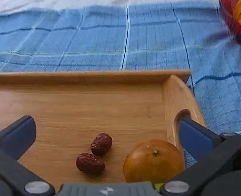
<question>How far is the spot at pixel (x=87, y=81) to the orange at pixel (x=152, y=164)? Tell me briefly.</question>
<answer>approx 187 millimeters</answer>
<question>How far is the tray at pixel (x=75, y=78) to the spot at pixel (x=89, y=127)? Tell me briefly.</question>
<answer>approx 90 millimeters</answer>
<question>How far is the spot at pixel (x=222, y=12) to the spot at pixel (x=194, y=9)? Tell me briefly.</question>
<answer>approx 103 millimeters</answer>
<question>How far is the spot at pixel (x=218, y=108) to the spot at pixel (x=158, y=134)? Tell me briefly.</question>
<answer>approx 92 millimeters</answer>
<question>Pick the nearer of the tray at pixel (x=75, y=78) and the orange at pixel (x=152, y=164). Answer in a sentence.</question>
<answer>That would be the orange.</answer>
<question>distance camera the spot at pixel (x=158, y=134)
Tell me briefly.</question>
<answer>274 millimeters.</answer>
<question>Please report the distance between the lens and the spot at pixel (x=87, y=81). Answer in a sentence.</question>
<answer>The camera is 347 millimeters from the spot at pixel (x=87, y=81).</answer>
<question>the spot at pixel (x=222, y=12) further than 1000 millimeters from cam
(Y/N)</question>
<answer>N</answer>
